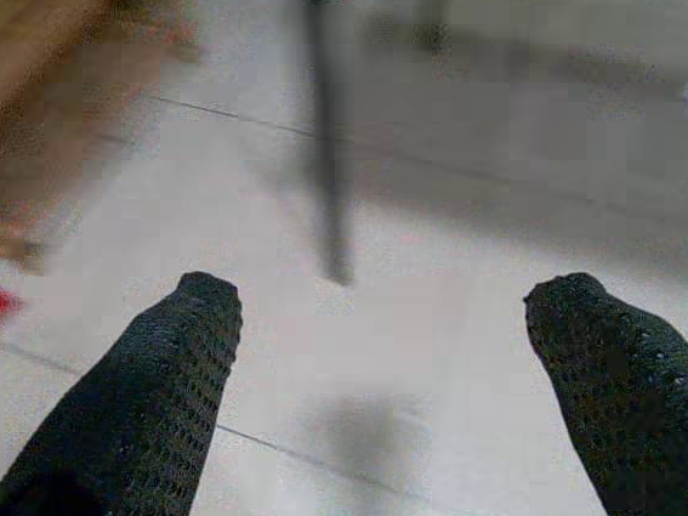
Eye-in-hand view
- Which one is more in the foreground, the spot at pixel (x=148, y=514) or the spot at pixel (x=151, y=134)? Use a full sentence.
- Between the spot at pixel (x=151, y=134) and the spot at pixel (x=148, y=514), the nearer to the camera turns out to be the spot at pixel (x=148, y=514).
- Estimate depth: the spot at pixel (x=67, y=163). Use a full sentence.
- Measured from the camera, the spot at pixel (x=67, y=163) is 85.3 centimetres away.
- depth of the spot at pixel (x=615, y=20)
Use a full sentence.
- In this image, the depth of the spot at pixel (x=615, y=20) is roughly 91.6 centimetres.
- Which sits in front relative to the camera, the spot at pixel (x=597, y=351) or the spot at pixel (x=453, y=191)? Use a full sentence.
- Of the spot at pixel (x=597, y=351) and the spot at pixel (x=453, y=191), the shallower in depth is the spot at pixel (x=597, y=351).
